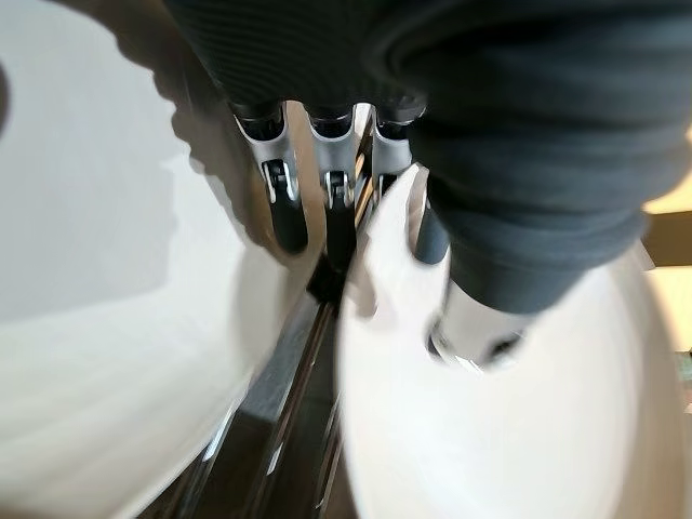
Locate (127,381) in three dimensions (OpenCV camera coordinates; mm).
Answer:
(-77, 35, 115)

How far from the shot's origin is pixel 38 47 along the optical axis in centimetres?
9.2

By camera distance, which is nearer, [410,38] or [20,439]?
[410,38]

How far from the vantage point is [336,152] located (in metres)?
0.13

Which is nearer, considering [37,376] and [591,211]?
[591,211]

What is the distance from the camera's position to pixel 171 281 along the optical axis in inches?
4.99

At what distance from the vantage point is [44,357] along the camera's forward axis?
0.10 metres

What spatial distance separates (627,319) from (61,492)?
289 millimetres

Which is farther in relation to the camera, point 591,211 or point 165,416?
point 165,416

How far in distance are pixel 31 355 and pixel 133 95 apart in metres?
0.09

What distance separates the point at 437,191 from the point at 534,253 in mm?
24

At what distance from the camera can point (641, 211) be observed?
2.57 inches

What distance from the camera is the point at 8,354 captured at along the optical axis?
0.09 meters

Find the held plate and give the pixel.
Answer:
(518, 433)

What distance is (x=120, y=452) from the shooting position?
108 millimetres

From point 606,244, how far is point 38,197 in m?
0.15

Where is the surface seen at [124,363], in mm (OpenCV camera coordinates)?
(-77, 29, 115)

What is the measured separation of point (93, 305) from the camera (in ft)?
0.36
